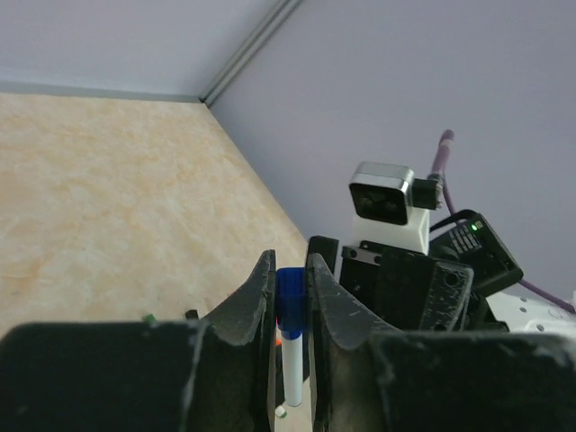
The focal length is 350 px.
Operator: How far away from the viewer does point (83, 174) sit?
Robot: Estimated at 48.1 centimetres.
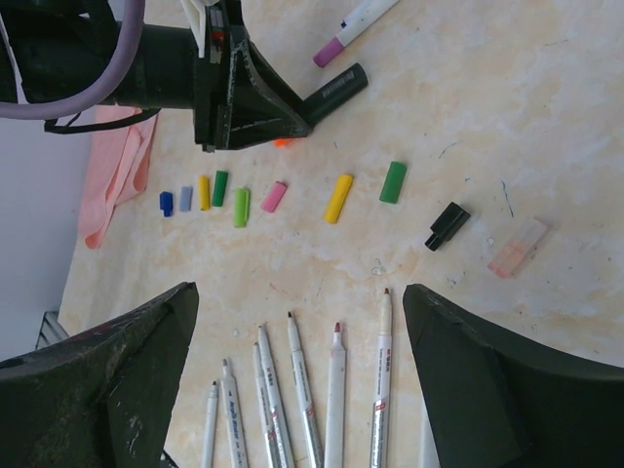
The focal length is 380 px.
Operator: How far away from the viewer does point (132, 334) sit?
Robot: Estimated at 9.3 centimetres.
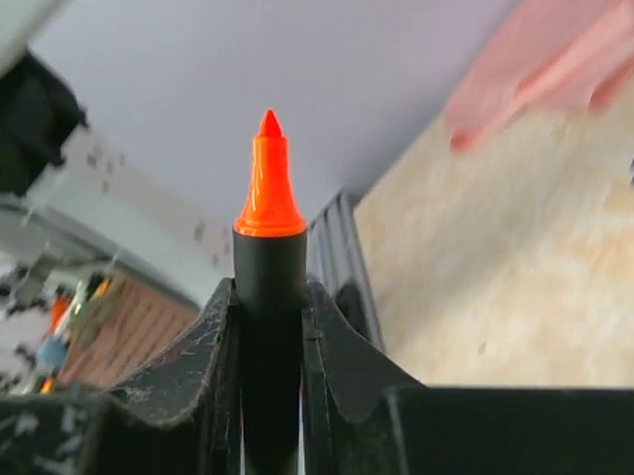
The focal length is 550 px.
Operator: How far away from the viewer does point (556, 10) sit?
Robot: Estimated at 58.5 centimetres.
